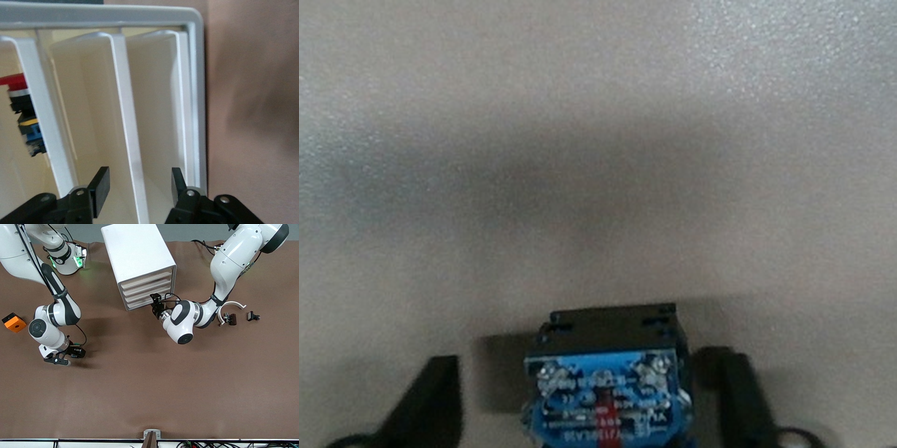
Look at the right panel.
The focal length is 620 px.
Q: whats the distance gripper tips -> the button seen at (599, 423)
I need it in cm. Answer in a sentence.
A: The button seen at (599, 423) is located 3.2 cm from the end effector's fingertips.
